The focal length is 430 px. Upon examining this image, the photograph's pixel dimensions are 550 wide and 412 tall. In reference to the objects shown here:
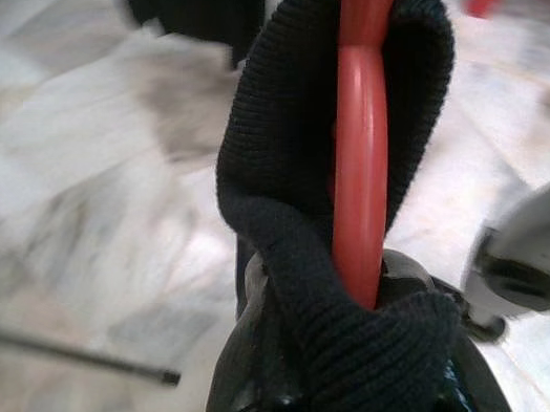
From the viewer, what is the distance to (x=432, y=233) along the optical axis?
2.758ft

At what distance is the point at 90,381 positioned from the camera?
772mm

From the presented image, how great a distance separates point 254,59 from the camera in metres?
0.079

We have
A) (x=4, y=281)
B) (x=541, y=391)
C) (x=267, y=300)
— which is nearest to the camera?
(x=267, y=300)

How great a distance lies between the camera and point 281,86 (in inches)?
3.10

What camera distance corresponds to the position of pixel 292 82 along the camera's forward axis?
0.078 m

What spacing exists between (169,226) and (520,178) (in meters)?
0.751

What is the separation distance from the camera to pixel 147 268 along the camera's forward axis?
2.757 feet

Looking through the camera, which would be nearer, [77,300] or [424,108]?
[424,108]

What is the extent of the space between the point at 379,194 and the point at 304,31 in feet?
0.098

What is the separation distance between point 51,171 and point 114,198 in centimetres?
16.2

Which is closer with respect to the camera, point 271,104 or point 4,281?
point 271,104

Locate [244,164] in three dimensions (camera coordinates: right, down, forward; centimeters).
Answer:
(-0.6, -0.8, 8.5)

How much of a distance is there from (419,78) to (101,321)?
85.4 centimetres

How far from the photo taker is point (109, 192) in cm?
91.0

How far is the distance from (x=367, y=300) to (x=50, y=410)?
2.906 ft

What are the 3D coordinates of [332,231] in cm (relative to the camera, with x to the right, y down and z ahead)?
(1.0, 0.4, 7.4)

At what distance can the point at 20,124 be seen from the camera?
993mm

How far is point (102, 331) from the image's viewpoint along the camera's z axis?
2.632ft

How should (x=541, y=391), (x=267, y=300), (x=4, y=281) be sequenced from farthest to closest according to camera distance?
(x=4, y=281) → (x=541, y=391) → (x=267, y=300)

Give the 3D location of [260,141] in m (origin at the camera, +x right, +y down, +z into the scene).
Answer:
(-0.003, -0.013, 0.083)

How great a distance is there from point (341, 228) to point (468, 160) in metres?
0.953

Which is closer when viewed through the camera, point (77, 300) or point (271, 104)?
point (271, 104)
